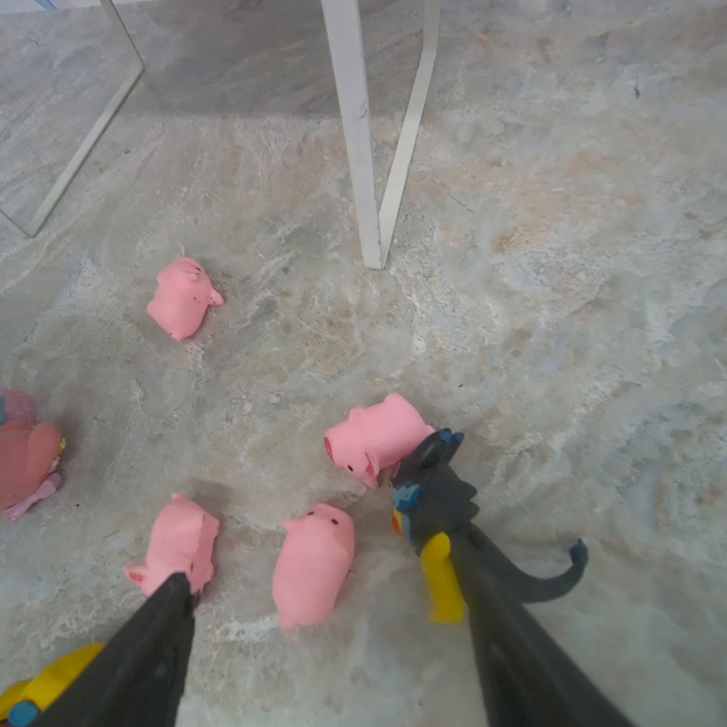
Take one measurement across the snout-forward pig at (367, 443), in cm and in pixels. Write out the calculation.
Real span ~ 4.2 cm
Opposite edges: (342, 468), (409, 403)
Apparent span = sqrt((409 - 342)**2 + (468 - 403)**2) = 93 px
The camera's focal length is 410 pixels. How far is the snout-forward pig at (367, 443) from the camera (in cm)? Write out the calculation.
Depth = focal length * real span / apparent span = 410 * 4.2 / 93 = 18.5 cm
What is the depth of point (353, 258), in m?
0.262
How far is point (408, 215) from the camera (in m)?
0.269
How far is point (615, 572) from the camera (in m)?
0.171
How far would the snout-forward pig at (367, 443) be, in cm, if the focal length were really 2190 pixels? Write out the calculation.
Depth = focal length * real span / apparent span = 2190 * 4.2 / 93 = 98.9 cm
